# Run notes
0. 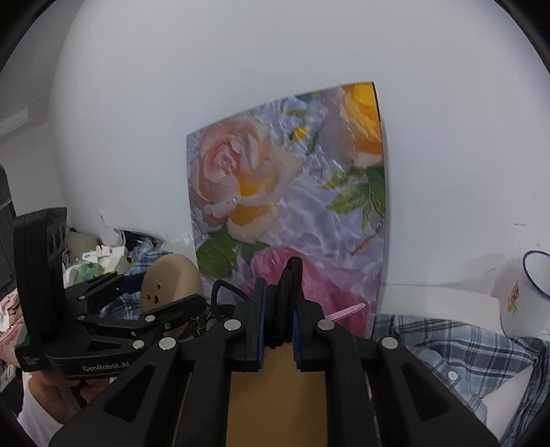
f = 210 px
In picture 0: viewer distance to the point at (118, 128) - 0.436m
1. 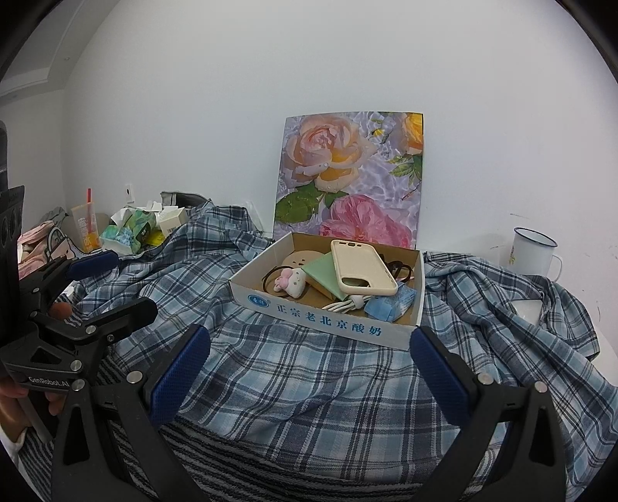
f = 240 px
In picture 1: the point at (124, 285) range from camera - 0.324m
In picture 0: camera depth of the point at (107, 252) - 0.456m
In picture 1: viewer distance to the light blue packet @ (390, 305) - 0.257m
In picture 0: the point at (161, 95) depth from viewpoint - 0.323m
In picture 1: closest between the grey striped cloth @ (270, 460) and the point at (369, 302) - the grey striped cloth @ (270, 460)
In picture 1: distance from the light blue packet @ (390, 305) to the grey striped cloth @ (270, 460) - 0.203m
